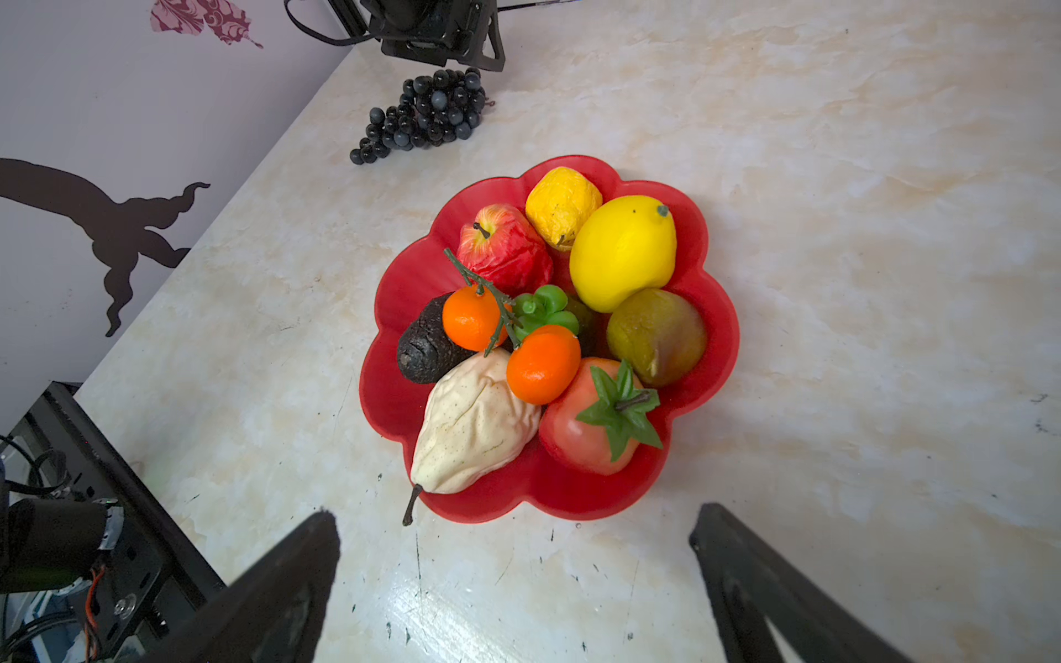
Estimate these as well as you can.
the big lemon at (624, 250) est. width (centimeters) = 7.0
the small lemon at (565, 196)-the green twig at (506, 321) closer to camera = green twig
